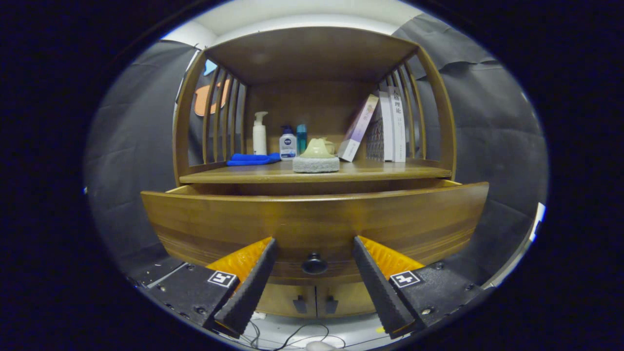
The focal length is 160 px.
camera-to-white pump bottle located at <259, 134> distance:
47.0 cm.
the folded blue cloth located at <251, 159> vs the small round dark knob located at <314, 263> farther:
The folded blue cloth.
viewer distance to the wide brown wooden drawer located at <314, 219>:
14.0 cm.
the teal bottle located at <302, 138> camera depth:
51.6 cm.
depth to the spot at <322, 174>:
22.1 cm.
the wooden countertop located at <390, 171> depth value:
22.8 cm.
